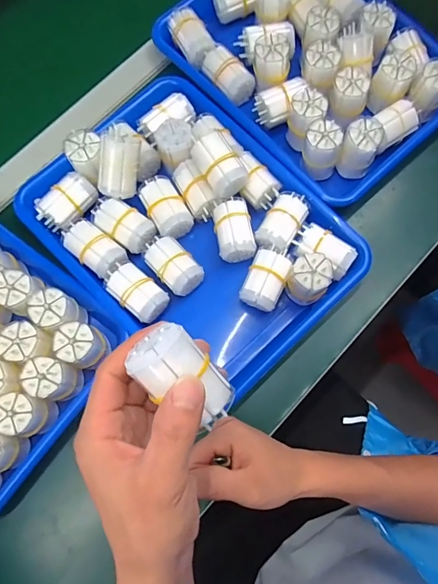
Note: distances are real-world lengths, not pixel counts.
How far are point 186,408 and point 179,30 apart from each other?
49.1cm

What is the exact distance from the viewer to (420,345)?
0.851 metres

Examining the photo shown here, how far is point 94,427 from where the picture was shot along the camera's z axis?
231 mm

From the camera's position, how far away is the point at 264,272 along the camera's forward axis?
0.413 metres

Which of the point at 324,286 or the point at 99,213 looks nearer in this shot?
the point at 324,286

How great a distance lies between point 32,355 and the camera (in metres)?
0.387

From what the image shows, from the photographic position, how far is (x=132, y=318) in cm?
42.7

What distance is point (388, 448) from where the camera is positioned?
19.44 inches

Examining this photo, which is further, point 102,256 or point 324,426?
point 324,426

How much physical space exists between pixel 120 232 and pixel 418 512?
1.320 feet

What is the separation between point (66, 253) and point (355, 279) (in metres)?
0.306

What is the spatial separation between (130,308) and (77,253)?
0.082 m

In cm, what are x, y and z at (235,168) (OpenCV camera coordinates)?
(1.8, -12.1, 42.2)

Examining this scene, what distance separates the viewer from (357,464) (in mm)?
358

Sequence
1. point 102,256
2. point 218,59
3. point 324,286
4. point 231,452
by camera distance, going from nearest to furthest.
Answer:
point 231,452, point 324,286, point 102,256, point 218,59

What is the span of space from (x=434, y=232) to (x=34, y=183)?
0.455 metres

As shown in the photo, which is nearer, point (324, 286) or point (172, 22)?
point (324, 286)

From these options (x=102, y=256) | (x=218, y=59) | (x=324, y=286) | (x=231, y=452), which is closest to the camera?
(x=231, y=452)

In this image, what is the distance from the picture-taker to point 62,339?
0.388 m

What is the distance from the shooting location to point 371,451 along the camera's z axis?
1.563 ft

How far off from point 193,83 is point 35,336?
338mm

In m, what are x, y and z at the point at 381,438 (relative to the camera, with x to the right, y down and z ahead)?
(0.210, 0.190, 0.503)

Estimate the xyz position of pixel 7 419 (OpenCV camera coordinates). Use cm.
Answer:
(-18.6, 11.4, 36.8)
